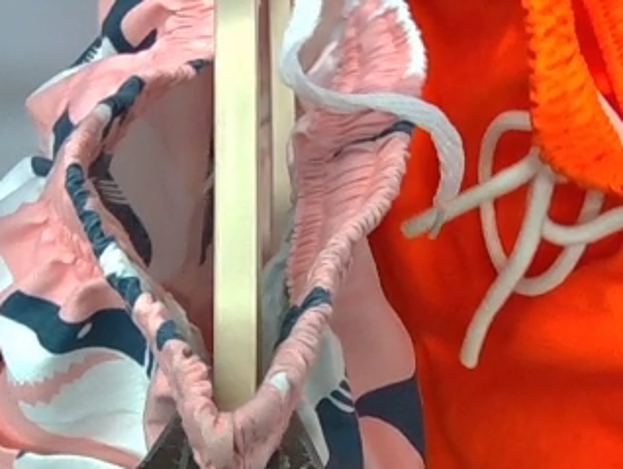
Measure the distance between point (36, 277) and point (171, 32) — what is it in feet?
0.213

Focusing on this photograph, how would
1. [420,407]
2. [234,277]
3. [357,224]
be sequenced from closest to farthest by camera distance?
[234,277] → [357,224] → [420,407]

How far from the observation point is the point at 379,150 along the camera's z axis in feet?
0.535

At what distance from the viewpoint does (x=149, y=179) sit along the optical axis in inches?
6.24

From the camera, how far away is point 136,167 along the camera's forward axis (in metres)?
0.156

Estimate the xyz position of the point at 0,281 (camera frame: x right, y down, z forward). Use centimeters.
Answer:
(-7.2, 1.1, 17.6)

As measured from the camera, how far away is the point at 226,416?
0.112 m

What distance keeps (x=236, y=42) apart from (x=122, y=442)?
0.088 m

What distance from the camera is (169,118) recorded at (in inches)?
6.46

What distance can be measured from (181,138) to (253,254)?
0.171 ft

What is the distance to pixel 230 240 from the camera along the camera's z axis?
12.2cm

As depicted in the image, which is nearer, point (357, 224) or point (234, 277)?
point (234, 277)

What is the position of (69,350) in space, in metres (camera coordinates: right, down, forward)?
(-0.052, 0.025, 0.161)

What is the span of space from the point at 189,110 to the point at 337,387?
0.068m

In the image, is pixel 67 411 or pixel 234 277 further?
pixel 67 411

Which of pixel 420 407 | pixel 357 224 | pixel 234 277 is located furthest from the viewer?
pixel 420 407

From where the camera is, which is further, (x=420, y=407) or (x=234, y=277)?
(x=420, y=407)

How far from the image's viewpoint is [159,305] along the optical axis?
4.95 inches

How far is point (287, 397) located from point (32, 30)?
363 mm

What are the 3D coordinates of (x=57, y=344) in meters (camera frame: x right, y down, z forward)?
(-0.055, 0.023, 0.161)

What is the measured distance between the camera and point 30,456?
16.6 centimetres

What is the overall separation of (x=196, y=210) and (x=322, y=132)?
1.24 inches

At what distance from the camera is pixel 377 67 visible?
0.563 feet
